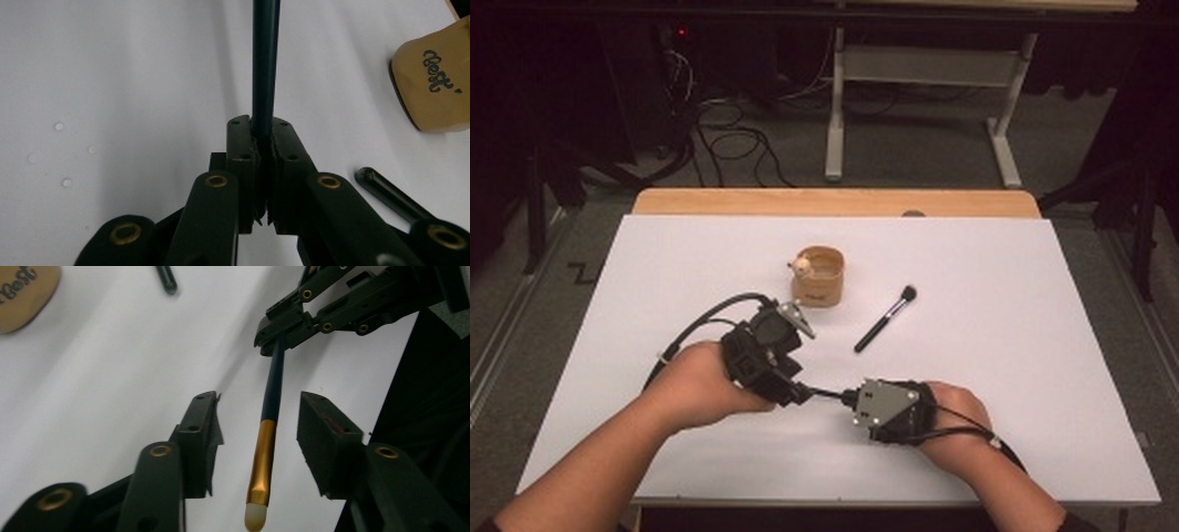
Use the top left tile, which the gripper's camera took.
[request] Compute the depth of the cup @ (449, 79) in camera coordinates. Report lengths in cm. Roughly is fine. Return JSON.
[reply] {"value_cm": 19}
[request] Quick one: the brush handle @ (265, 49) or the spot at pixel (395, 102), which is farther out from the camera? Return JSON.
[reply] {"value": "spot at pixel (395, 102)"}
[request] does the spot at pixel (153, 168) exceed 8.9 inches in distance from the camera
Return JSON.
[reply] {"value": false}
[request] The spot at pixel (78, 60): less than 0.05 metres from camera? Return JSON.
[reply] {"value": false}
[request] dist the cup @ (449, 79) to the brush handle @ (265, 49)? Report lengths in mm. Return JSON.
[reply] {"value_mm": 185}
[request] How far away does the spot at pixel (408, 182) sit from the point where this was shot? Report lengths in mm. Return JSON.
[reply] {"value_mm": 188}
